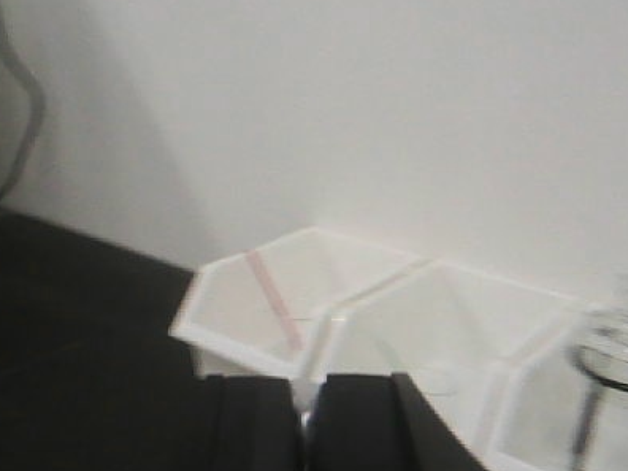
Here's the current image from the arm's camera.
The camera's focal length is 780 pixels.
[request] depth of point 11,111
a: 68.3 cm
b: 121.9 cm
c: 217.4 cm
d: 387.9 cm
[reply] b
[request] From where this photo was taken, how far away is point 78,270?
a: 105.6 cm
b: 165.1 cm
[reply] a
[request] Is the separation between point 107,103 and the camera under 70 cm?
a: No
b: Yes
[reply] a
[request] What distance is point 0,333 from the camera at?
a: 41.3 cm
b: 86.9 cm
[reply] b
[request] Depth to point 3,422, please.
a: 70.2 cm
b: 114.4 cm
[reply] a
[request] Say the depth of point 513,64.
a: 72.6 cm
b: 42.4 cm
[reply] a
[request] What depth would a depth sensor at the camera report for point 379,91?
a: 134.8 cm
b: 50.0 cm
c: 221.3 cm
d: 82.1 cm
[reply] d
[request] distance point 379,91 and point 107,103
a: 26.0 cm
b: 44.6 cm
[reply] b
